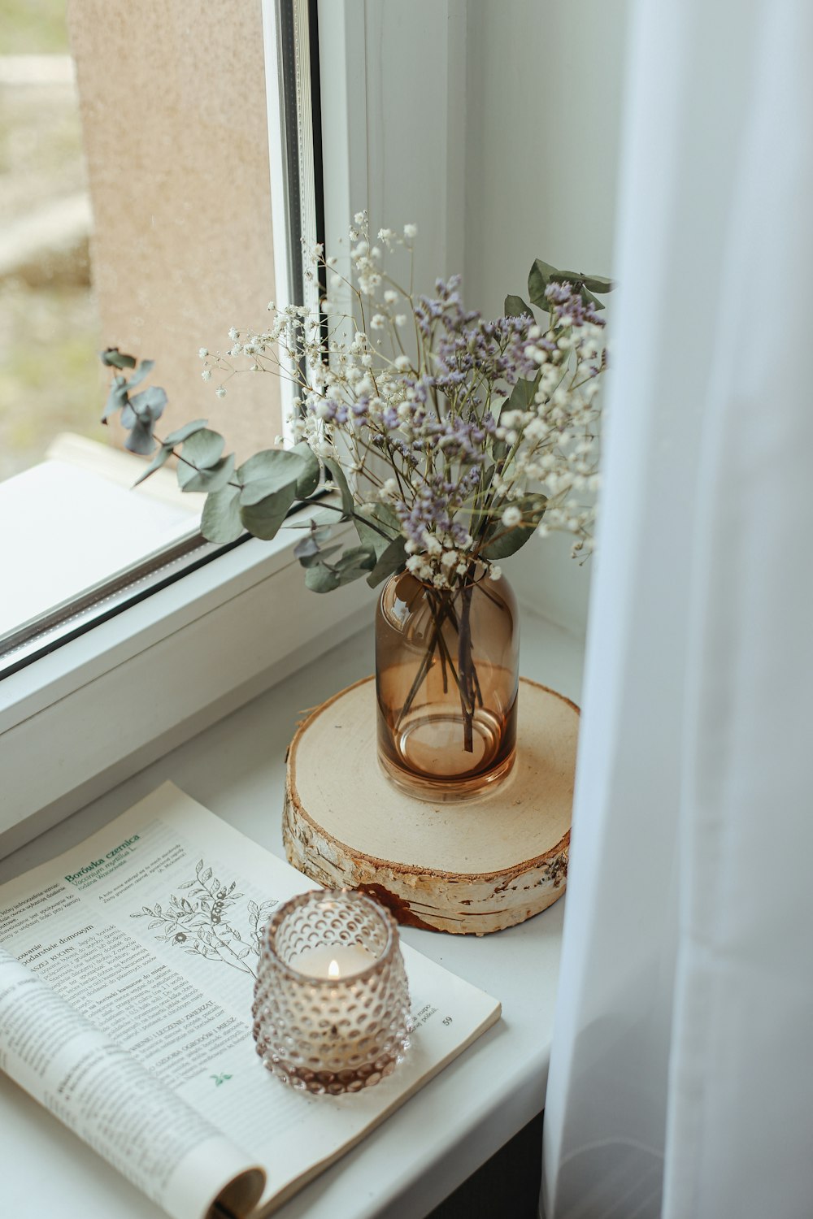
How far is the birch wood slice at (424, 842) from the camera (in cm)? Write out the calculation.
Opposite edges: (282, 807), (572, 805)
True size ≈ 23.1 cm
Size in pixels = √((572 − 282)² + (807 − 805)²) = 290 px
Focal length ≈ 1130 px
Depth = focal length × true size ÷ size in pixels = 1130 × 23.1 ÷ 290 = 90.0 cm
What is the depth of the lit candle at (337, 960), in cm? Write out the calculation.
Opposite edges: (290, 961), (374, 961)
True size ≈ 5.8 cm
Size in pixels = 374 − 290 = 84 px
Depth = focal length × true size ÷ size in pixels = 1130 × 5.8 ÷ 84 = 78.0 cm
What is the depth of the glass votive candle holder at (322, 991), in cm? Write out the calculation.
Opposite edges: (331, 890), (331, 1094)
True size ≈ 13.5 cm
Size in pixels = 1094 − 890 = 204 px
Depth = focal length × true size ÷ size in pixels = 1130 × 13.5 ÷ 204 = 74.8 cm
